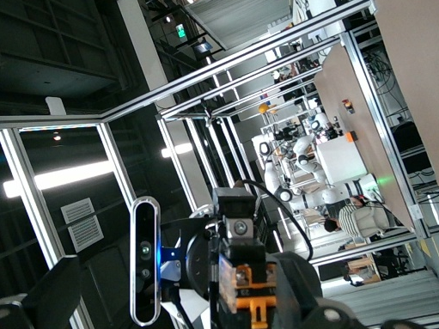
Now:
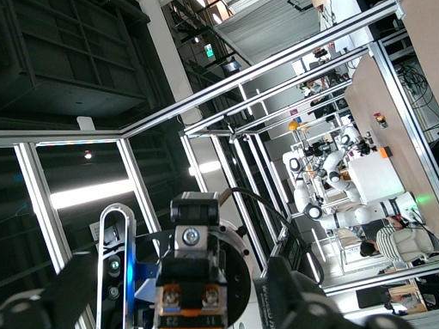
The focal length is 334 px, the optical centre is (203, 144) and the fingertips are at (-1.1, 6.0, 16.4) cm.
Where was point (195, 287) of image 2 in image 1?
[260, 267]
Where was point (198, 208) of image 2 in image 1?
[239, 203]
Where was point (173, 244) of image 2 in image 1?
[226, 233]
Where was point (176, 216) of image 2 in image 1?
[222, 210]
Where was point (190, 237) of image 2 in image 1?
[239, 228]
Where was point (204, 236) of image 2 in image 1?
[251, 227]
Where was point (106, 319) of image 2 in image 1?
[137, 297]
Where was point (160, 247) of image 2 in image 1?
[181, 234]
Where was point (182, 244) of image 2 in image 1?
[234, 233]
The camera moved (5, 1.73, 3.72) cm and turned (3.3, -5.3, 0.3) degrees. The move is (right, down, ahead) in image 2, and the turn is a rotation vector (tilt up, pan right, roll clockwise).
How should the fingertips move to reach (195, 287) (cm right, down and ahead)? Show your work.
Same point in image 1: (260, 267)
Lens distortion: small
Without the rotation = (260, 267) rotated by (-3.3, 5.3, -0.3) degrees = (295, 292)
Shift in x = 295 − 195 = 100 px
Pixels from centre = 295 − 203 = 92 px
Depth = (focal length × move right − pixels from centre × move ahead) / shift = (334 × 5 − 92 × 3.72) / 100 = (1670 − 342.24) / 100 = 1327.76 / 100 = 13.3 cm
Right of the camera = (x − centre x) × depth / focal length = (195 − 203) × 13.3 / 334 = -0.3 cm
Down from the camera = (y − centre y) × depth / focal length = (287 − 144) × 13.3 / 334 = 5.7 cm
Offset = (right, down, depth) − fingertips = (-0.3, 5.7, 13.3) − (-1.1, 6.0, 16.4) = (0.8, -0.3, -3.1) cm
Between the fingers? maybe
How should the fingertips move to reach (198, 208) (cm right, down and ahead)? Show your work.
Same point in image 1: (239, 203)
Lens distortion: small
Without the rotation = (239, 203) rotated by (-3.3, 5.3, -0.3) degrees = (272, 224)
Shift in x = 272 − 198 = 74 px
Pixels from centre = 272 − 203 = 69 px
Depth = (focal length × move right − pixels from centre × move ahead) / shift = (334 × 5 − 69 × 3.72) / 74 = (1670 − 256.68) / 74 = 1413.32 / 74 = 19.1 cm
Right of the camera = (x − centre x) × depth / focal length = (198 − 203) × 19.1 / 334 = -0.3 cm
Down from the camera = (y − centre y) × depth / focal length = (208 − 144) × 19.1 / 334 = 3.7 cm
Offset = (right, down, depth) − fingertips = (-0.3, 3.7, 19.1) − (-1.1, 6.0, 16.4) = (0.8, -2.3, 2.7) cm
Between the fingers? no
